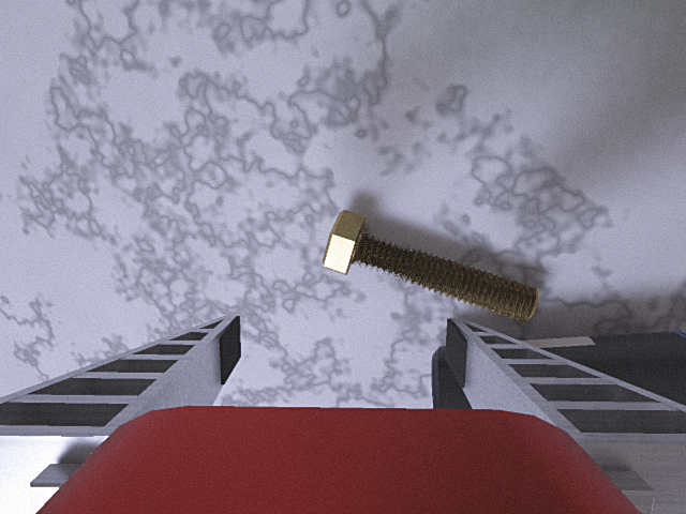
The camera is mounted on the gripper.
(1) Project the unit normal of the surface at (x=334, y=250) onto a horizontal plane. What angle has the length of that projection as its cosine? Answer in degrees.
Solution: 88 deg
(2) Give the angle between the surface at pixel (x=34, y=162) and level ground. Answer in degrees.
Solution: 0 deg
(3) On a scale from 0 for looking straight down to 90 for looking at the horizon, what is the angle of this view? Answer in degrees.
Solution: 26 deg
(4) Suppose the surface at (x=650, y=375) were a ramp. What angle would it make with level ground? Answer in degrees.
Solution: 60 deg
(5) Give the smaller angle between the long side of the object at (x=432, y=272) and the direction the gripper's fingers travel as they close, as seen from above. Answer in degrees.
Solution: 15 deg
